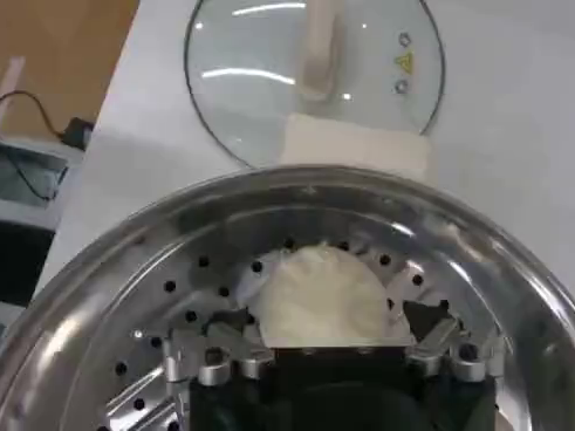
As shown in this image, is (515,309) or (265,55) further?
(265,55)

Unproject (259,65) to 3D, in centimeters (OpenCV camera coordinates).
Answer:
(-3.1, -16.7, 42.8)

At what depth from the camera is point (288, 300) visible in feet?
0.628

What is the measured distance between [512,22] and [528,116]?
0.117 metres

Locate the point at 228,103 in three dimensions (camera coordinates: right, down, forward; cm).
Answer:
(-6.3, -12.1, 42.0)

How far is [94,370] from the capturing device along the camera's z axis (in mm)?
224

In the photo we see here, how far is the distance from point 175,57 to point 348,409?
42.9 centimetres

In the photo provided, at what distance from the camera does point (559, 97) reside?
0.416 meters

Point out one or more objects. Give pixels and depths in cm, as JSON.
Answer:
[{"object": "bao", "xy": [320, 299], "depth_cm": 18.9}, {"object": "small yellow warning triangle", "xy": [405, 60], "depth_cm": 42.0}]

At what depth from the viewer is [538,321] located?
0.177 m

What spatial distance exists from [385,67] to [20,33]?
1306 millimetres

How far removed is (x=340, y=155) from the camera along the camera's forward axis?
193mm

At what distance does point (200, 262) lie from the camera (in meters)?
0.240

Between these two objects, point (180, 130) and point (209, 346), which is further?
point (180, 130)

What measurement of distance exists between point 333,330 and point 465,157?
305mm

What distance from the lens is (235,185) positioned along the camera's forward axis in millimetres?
175

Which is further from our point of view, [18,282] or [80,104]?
[80,104]

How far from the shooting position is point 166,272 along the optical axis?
23.3cm
